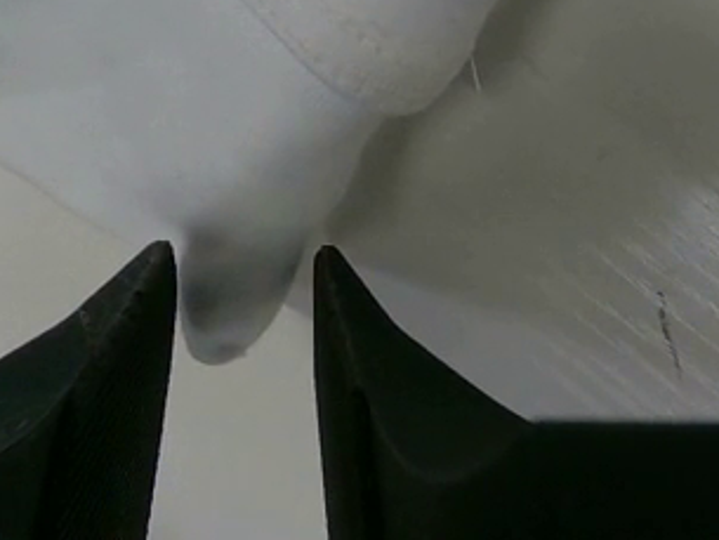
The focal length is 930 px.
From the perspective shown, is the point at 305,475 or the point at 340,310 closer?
the point at 340,310

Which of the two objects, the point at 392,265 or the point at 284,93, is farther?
the point at 392,265

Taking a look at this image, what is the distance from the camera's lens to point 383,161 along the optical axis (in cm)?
13.7

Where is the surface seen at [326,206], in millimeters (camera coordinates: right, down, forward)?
(-5, -10, 143)

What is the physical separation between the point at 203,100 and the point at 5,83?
0.040 meters

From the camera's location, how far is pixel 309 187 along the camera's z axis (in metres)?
0.135

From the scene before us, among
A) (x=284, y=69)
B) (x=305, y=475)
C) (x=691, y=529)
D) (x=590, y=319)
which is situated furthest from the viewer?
(x=305, y=475)

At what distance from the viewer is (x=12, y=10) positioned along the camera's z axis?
0.437ft

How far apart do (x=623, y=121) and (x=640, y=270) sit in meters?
0.024

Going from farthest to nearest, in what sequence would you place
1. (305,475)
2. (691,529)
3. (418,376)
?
(305,475), (418,376), (691,529)

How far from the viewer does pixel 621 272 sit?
5.29 inches

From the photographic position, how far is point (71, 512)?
0.255 feet

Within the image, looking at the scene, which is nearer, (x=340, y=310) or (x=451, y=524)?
(x=451, y=524)

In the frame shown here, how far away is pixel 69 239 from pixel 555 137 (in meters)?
0.101

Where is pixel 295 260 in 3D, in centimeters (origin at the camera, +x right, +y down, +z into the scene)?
(-1.1, -0.2, 15.3)

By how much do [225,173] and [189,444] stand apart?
95 millimetres

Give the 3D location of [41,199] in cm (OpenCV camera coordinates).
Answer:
(-6.2, -1.3, 17.5)

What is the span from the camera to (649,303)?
13.6 centimetres

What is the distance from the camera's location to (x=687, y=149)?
0.118 m

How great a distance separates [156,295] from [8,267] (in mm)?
86

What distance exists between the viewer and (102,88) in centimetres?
13.9

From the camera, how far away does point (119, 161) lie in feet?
0.482

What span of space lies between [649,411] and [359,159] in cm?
6.0
